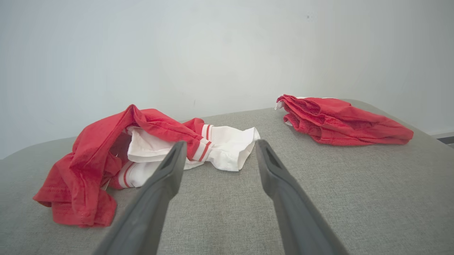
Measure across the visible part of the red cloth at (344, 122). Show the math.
Actual size: about 6.9 cm
Edge pixels: (342, 145), (346, 102)
Size in pixels = sqrt((346 - 342)^2 + (145 - 102)^2) = 43 px
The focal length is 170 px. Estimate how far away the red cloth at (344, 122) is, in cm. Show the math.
Depth = focal length * actual size / size in pixels = 170 * 6.9 / 43 = 27.3 cm
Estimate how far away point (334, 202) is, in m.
0.20
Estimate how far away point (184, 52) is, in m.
0.53
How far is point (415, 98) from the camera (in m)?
0.59
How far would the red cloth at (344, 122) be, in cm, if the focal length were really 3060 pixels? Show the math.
Depth = focal length * actual size / size in pixels = 3060 * 6.9 / 43 = 491.0 cm
